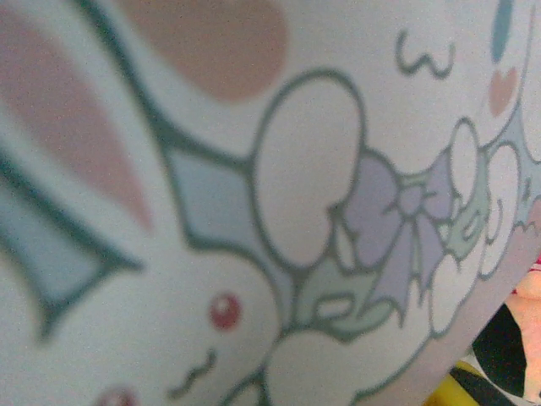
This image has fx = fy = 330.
I want to know how far point (505, 334) is from point (472, 354). Give it in meters. Reply in plain English.

The distance of point (505, 334) from point (472, 354) is about 0.045 m.

distance from camera to point (519, 326), in meters? Reply in plain English.

In this image, the depth of point (519, 326) is roughly 0.311 m.

How far is point (472, 354) from me, looking through this camera, in meters? Reply in plain English.

The distance between the lens and point (472, 354) is 0.350 m.

So how far away from us is point (505, 334) in this picture, in meters? Reply in plain English.

The z-distance from the camera to point (505, 334) is 0.323 m.

